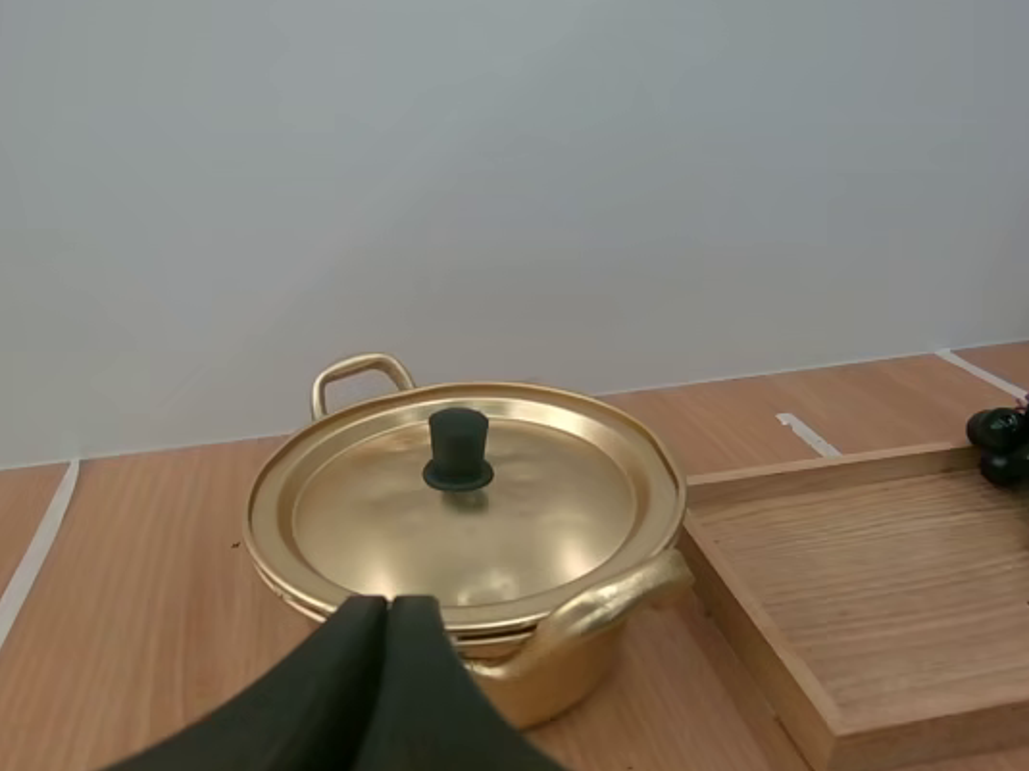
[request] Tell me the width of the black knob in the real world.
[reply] Just about 0.020m.
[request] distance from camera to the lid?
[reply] Roughly 0.274m.
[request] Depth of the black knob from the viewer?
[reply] It's 0.279m away.
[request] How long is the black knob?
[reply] Best guess, 0.033m.
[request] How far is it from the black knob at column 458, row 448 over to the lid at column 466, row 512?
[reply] Around 0.024m.
